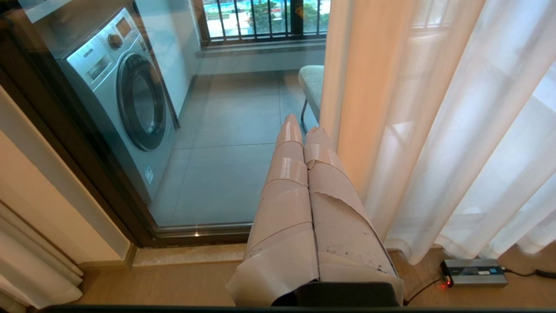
the small power box located at (473, 271) width across: 103 mm
the small power box located at (473, 271) span: 242 mm
depth of the curtain located at (391, 109): 660 mm
